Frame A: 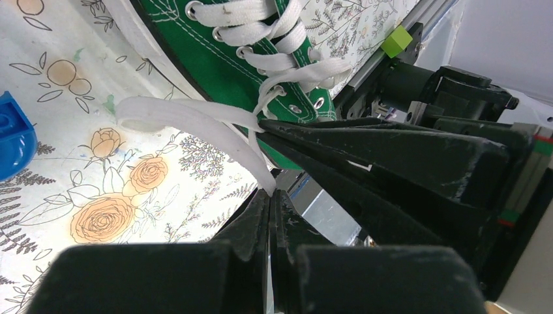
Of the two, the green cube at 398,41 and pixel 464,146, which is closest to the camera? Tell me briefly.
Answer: Should be pixel 464,146.
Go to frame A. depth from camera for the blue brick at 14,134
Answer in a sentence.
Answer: That's 116 mm.
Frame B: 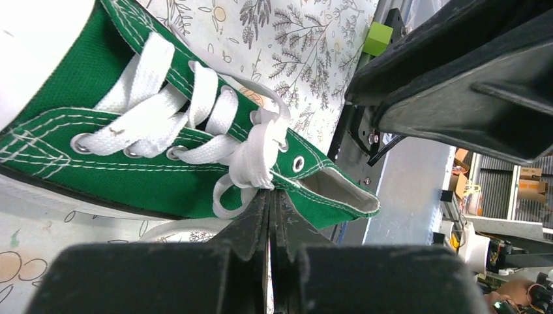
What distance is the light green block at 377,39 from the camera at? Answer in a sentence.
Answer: The camera is 324 mm from the light green block at 377,39.
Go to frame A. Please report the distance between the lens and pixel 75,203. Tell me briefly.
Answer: 168 mm from the camera.
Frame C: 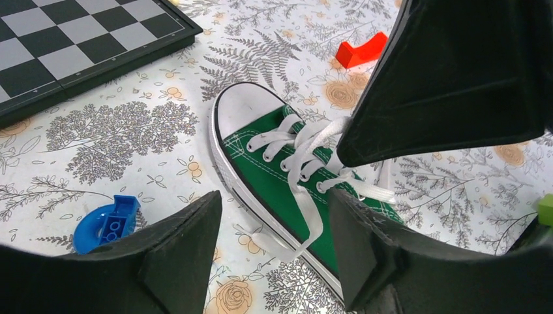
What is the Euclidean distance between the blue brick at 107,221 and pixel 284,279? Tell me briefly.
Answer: Roughly 141 mm in a straight line.
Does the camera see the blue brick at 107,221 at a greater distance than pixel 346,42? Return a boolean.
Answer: False
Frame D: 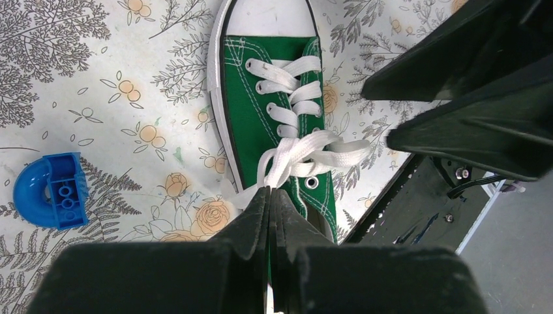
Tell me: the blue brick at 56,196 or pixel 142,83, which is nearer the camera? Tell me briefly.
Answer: The blue brick at 56,196.
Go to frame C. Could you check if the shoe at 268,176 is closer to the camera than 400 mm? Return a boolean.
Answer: True
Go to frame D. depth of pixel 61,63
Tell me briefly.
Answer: About 190 mm from the camera.
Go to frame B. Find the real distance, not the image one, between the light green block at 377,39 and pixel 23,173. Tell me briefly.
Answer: About 339 mm.
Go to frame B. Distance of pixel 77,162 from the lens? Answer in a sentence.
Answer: The camera is 102 mm from pixel 77,162.
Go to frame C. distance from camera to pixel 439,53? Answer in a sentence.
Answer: It's roughly 104 mm from the lens.
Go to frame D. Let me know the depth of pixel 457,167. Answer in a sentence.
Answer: I'd estimate 322 mm.
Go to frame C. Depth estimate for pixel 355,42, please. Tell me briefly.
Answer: Close to 407 mm.
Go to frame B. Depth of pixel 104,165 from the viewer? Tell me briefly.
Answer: Somewhere near 109 mm.
